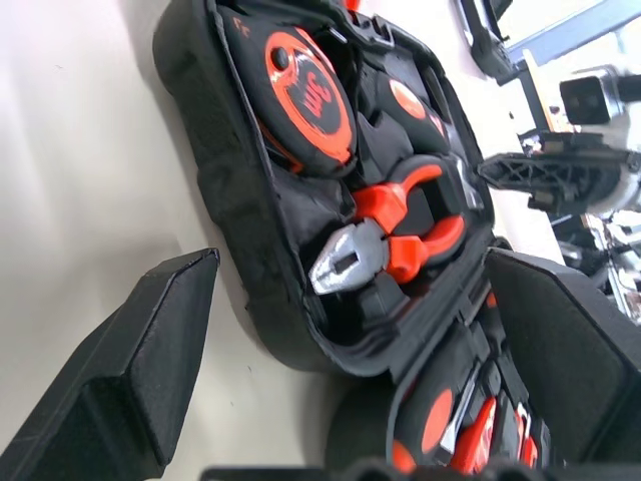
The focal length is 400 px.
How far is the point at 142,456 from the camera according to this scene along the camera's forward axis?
0.221ft

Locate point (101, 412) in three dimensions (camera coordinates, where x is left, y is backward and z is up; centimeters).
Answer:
(3.2, -5.8, -2.5)

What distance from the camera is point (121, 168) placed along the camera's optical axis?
113 millimetres

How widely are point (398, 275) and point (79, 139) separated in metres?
0.12

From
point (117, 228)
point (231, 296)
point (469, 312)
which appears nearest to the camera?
point (117, 228)

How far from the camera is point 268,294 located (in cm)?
11.8

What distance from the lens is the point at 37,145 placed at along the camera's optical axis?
9.8 centimetres

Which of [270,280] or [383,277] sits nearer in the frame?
[270,280]

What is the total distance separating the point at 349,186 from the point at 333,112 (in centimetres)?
3.1

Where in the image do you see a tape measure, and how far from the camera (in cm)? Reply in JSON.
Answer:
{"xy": [308, 92], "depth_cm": 13.8}

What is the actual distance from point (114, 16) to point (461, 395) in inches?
7.98

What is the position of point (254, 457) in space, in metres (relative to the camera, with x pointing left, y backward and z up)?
(0.019, -0.117, -0.064)

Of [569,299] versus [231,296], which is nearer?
[569,299]

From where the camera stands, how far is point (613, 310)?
69 millimetres

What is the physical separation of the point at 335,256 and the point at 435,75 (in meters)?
0.20

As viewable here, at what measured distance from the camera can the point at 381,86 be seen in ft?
0.64

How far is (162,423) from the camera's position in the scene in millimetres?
68

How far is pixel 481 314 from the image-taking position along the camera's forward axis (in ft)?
0.76
